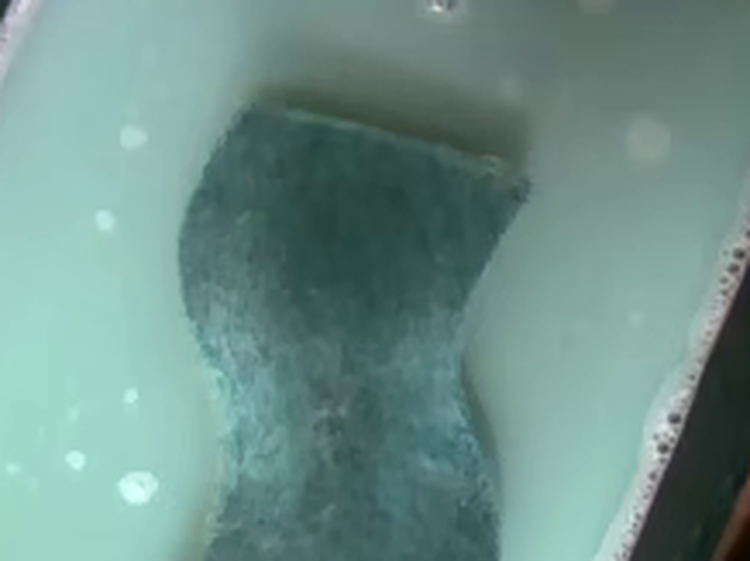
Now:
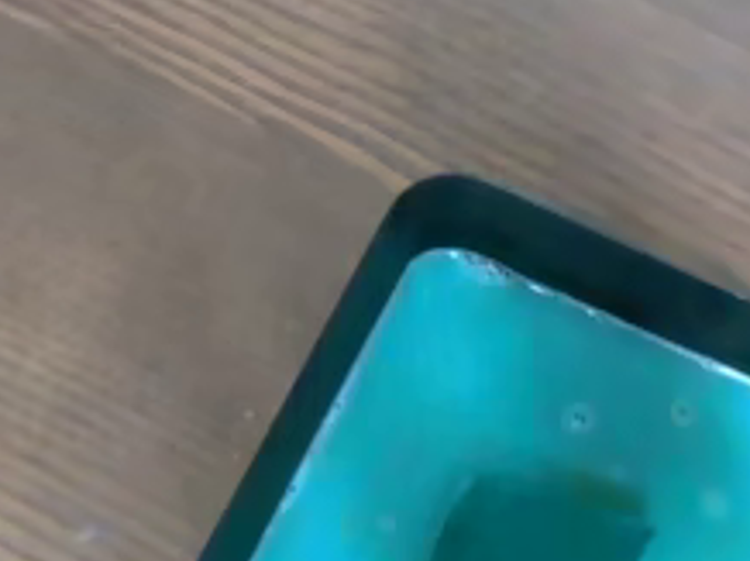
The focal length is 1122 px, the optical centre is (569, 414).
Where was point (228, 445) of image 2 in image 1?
out of view
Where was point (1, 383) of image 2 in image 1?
out of view
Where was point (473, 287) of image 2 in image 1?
out of view
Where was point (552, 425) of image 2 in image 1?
[388, 2]
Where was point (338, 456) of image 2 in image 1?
[47, 47]
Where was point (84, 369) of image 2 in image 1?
out of view
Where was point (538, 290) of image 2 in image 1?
out of view
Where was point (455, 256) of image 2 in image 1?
out of view
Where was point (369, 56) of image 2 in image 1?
out of view
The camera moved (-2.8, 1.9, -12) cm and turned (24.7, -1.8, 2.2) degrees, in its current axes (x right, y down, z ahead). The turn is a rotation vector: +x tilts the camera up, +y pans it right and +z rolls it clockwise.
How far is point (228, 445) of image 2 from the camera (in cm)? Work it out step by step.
Same point in image 1: out of view, so can't triangulate
Estimated depth ≈ 36.7 cm
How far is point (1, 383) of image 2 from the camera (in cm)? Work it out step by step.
Same point in image 1: out of view, so can't triangulate
Estimated depth ≈ 36.0 cm
